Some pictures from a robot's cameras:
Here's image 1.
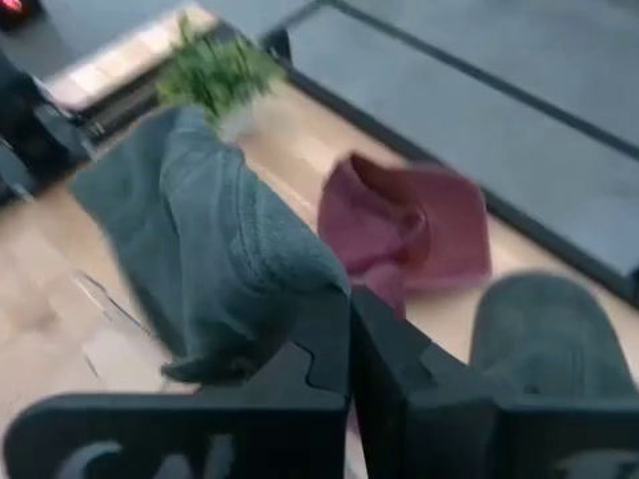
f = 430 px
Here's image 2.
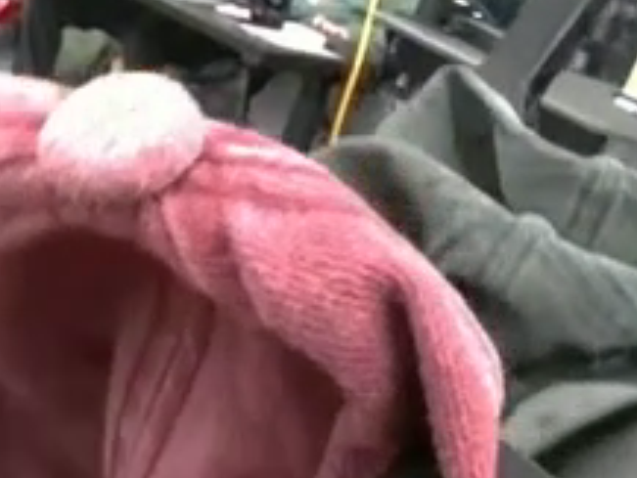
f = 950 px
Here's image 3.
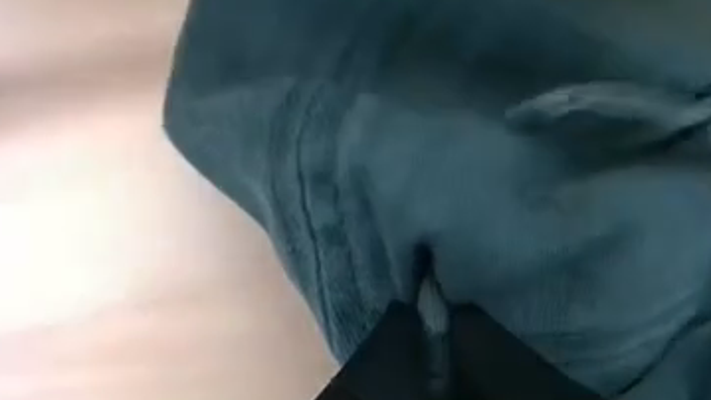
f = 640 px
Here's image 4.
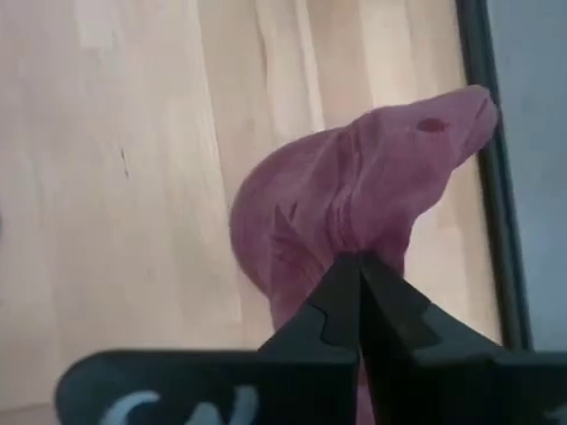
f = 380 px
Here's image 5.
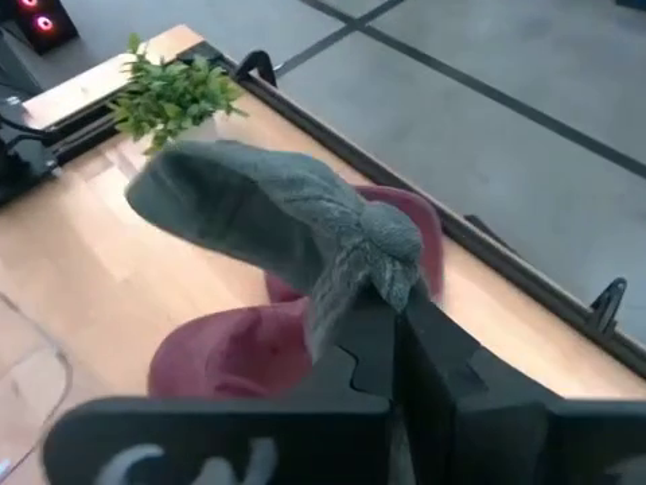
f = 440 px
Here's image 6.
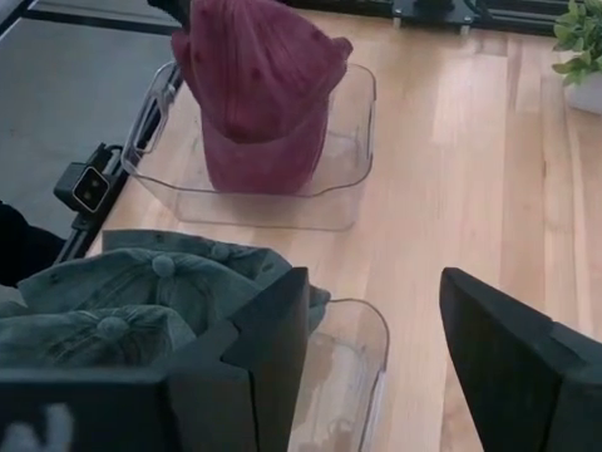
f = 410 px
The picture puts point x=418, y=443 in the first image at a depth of 6cm.
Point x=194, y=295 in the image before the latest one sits 54cm from the camera.
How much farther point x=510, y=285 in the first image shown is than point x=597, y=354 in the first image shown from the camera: 7cm.
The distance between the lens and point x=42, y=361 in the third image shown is 14cm.
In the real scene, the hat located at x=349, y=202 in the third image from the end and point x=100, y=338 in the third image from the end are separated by 28cm, point to point.
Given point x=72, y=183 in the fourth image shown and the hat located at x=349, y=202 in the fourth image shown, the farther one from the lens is point x=72, y=183 in the fourth image shown.
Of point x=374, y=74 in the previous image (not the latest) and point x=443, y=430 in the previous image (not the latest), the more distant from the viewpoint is point x=374, y=74 in the previous image (not the latest).
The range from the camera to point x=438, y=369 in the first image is 7cm.
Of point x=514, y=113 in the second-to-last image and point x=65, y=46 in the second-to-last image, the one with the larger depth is point x=65, y=46 in the second-to-last image.
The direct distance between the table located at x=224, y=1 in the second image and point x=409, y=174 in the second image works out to 204cm.
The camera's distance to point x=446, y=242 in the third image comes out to 12cm.
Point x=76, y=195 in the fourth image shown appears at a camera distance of 31cm.
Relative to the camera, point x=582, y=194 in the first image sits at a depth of 159cm.
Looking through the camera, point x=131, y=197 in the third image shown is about 15cm away.
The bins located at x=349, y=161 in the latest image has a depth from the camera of 52cm.
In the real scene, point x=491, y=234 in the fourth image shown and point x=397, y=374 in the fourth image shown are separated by 34cm, point to point.
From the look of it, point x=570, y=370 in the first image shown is 41cm from the camera.
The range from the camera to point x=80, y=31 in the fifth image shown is 250cm.
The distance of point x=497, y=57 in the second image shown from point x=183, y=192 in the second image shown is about 60cm.
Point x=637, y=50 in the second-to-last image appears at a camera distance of 198cm.
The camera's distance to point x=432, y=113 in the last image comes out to 55cm.
